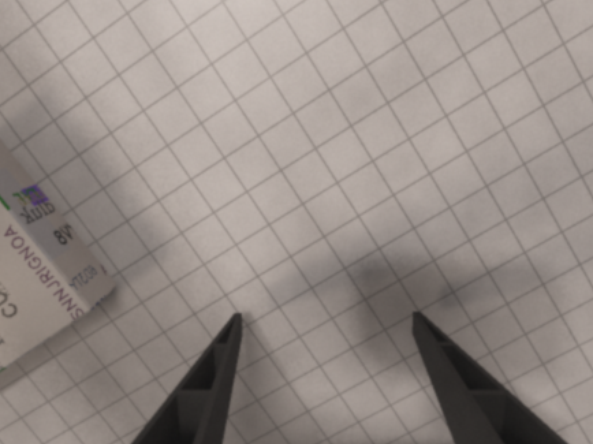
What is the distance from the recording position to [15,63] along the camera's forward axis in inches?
6.45

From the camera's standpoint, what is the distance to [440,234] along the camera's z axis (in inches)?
7.17

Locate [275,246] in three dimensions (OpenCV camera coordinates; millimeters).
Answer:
(-9, 10, 184)

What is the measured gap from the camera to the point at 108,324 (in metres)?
0.195

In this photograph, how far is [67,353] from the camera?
0.199 meters

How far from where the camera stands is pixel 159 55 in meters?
0.163

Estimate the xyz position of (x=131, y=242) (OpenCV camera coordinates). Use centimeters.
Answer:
(-6.9, 0.8, 18.4)

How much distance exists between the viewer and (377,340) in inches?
7.70

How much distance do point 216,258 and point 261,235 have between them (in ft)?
0.071

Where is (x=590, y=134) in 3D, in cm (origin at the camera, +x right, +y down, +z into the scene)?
(11.3, -3.4, 17.0)

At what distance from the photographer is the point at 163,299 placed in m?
0.191

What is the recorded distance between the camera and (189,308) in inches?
7.57

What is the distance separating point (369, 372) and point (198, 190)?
0.108 m

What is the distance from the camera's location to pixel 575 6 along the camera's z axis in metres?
0.157
